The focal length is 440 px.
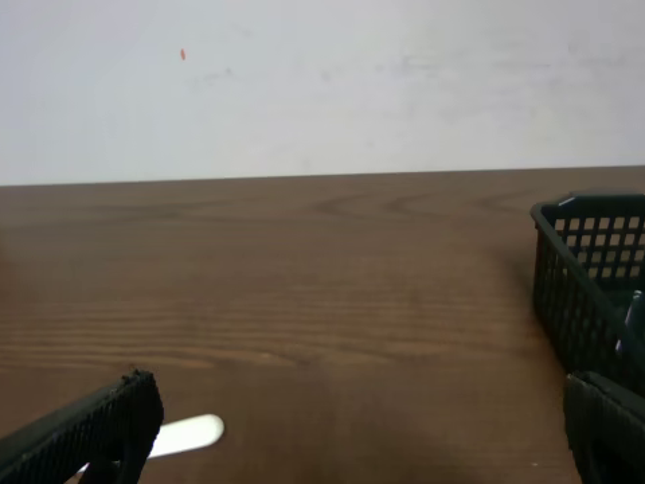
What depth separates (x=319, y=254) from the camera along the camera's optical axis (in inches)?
17.68

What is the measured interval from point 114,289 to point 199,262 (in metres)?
0.080

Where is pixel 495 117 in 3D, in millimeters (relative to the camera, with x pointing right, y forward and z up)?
(230, 564, 166)

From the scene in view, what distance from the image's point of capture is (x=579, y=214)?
0.330 m

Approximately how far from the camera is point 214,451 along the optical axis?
270 millimetres

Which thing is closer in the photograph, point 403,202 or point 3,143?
point 403,202

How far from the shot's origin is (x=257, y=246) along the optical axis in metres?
0.471

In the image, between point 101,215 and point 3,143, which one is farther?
point 3,143

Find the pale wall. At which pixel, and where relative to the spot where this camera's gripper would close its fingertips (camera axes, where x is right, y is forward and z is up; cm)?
(354, 82), offset (3.4, 46.0, 23.7)

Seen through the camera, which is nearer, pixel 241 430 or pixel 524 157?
pixel 241 430

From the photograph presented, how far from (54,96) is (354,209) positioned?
418mm

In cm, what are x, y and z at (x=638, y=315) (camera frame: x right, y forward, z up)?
(25.7, 33.3, -6.0)

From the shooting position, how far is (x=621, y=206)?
328 millimetres

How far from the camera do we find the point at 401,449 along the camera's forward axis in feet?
0.851

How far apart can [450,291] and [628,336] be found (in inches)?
7.10

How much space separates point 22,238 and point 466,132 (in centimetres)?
55.9

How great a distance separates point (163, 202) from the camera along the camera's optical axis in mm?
582

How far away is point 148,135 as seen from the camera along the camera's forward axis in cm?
61.0
